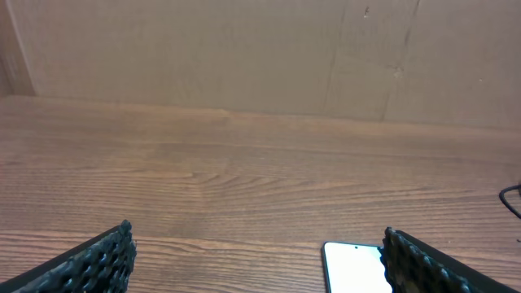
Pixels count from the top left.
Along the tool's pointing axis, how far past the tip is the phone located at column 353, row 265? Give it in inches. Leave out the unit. 4.9
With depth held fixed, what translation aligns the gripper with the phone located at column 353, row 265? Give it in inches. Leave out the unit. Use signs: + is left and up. [-3.9, -6.5]
